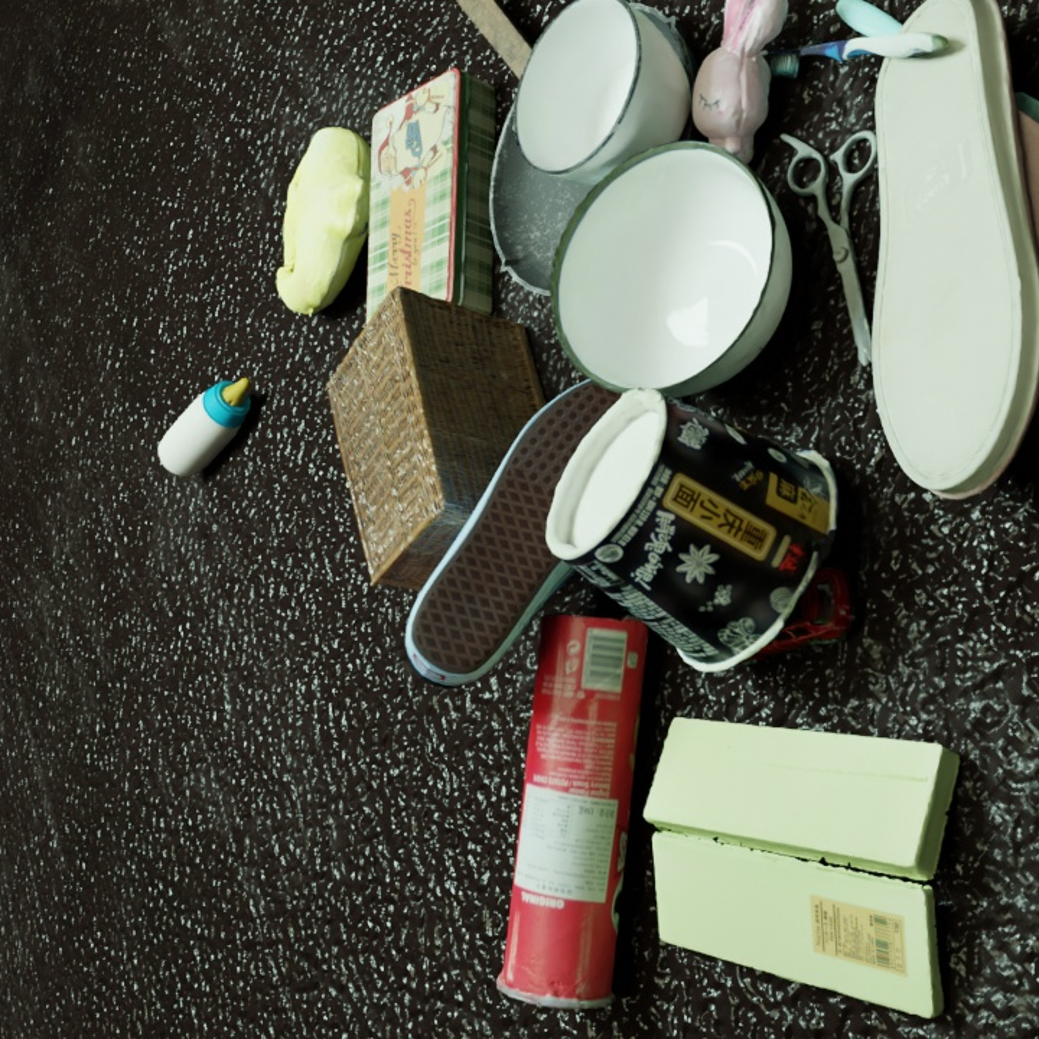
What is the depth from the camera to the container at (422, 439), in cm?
93.9
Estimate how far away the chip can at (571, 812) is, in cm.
81.7
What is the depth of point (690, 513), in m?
0.671
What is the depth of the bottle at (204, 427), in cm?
129.2
